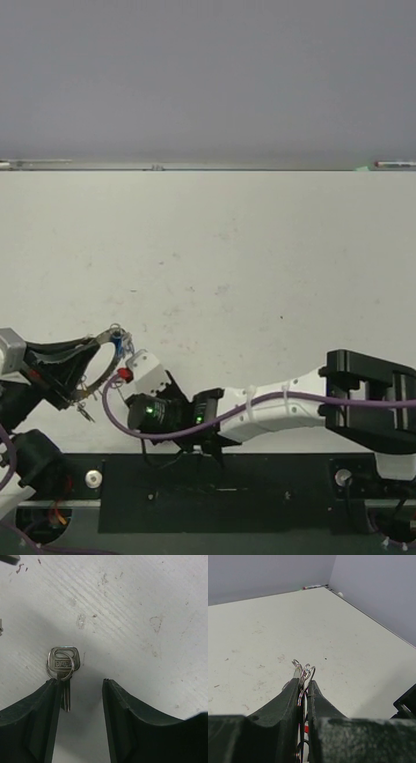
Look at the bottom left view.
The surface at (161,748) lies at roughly 5 cm from the camera.
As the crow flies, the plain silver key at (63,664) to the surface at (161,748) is 11 cm.
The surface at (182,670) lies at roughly 16 cm from the camera.
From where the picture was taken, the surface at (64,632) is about 15 cm away.
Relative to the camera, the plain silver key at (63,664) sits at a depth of 15 cm.
